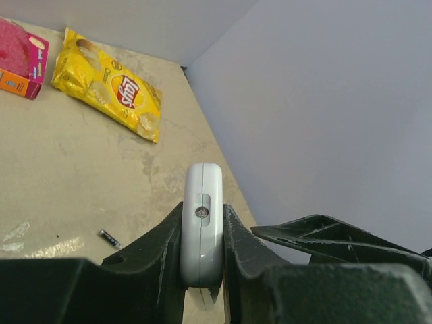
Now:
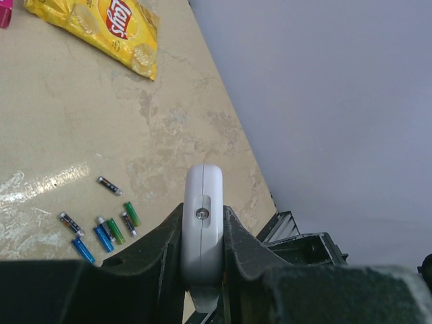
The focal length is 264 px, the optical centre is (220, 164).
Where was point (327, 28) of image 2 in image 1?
[308, 97]
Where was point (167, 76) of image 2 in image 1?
[168, 140]
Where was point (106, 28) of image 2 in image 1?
[117, 99]
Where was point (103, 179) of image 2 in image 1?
[104, 232]
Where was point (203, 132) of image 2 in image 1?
hidden
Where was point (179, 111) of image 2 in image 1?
[179, 170]
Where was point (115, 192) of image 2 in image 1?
[115, 246]
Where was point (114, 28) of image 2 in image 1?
[123, 99]
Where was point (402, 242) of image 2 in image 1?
hidden
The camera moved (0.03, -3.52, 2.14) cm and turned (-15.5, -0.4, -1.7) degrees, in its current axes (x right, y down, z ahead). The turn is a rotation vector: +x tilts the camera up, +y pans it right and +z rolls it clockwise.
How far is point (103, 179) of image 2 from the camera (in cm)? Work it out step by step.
Same point in image 1: (104, 232)
Lens distortion: small
Corrected for the turn = (104, 232) rotated by (15.5, 0.4, 1.7) degrees = (109, 156)
Disparity in y = 156 − 179 = -23 px
Pixels from centre = 156 − 164 = -8 px
Depth = (focal length × move down − pixels from centre × move ahead) / disparity = (264 × (-3.52) − (-8) × 2.14) / (-23) = (-929.28 − (-17.12)) / (-23) = -912.16 / (-23) = 39.7 cm
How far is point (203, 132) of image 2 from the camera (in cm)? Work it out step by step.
Same point in image 1: hidden, so can't triangulate
Estimated depth ≈ 61.7 cm
